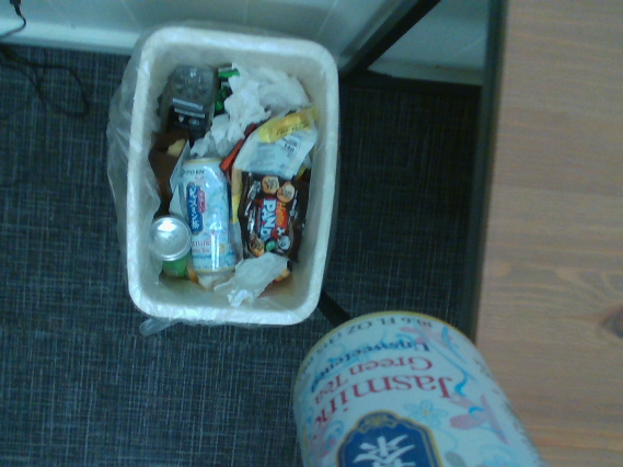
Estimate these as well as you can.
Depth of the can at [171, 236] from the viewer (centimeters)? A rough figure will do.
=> Its depth is about 69 centimeters.
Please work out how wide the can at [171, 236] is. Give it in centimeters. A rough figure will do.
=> About 4 centimeters, judging by the image.
